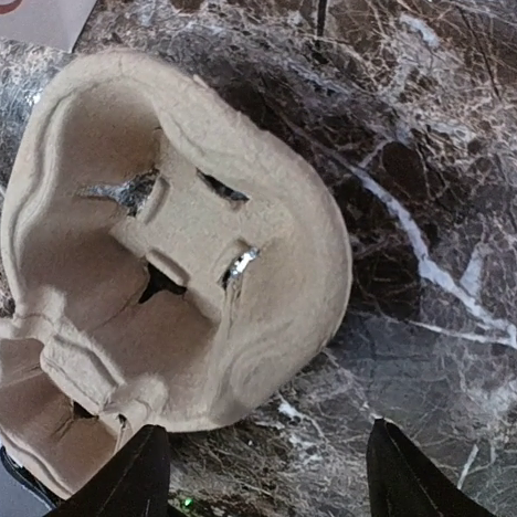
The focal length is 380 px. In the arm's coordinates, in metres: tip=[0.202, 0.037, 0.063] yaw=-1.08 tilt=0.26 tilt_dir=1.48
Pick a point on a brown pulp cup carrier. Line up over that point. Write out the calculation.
Brown pulp cup carrier: at (178, 252)
Where the gripper would land: (298, 346)
Gap right in the image: about -0.047 m
Gap up in the image: about 0.034 m
Image right, in the arm's axes = (cos(yaw), sin(yaw)) = (cos(-1.08), sin(-1.08)) = (0.471, -0.882)
Image up, in the arm's axes = (-sin(yaw), cos(yaw)) = (0.882, 0.471)
Move = gap right * image right + gap up * image up = -0.047 * (0.471, -0.882) + 0.034 * (0.882, 0.471) = (0.008, 0.057) m
Goal = tip + move = (0.202, 0.037) + (0.008, 0.057) = (0.210, 0.094) m
Length of the move = sqrt(0.008^2 + 0.057^2) = 0.058 m
Lined up before moving (within 0.02 m)? 0.058 >= 0.02, so no
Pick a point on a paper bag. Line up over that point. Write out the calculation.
Paper bag: at (38, 14)
Where the gripper would land: (298, 346)
Gap right in the image: about -0.081 m
Gap up in the image: about 0.125 m
Image right, in the arm's axes = (cos(yaw), sin(yaw)) = (cos(-1.08), sin(-1.08)) = (0.471, -0.882)
Image up, in the arm's axes = (-sin(yaw), cos(yaw)) = (0.882, 0.471)
Move = gap right * image right + gap up * image up = -0.081 * (0.471, -0.882) + 0.125 * (0.882, 0.471) = (0.072, 0.130) m
Goal = tip + move = (0.202, 0.037) + (0.072, 0.130) = (0.274, 0.167) m
Length of the move = sqrt(0.072^2 + 0.130^2) = 0.149 m
Lined up before moving (within 0.02 m)? 0.149 >= 0.02, so no
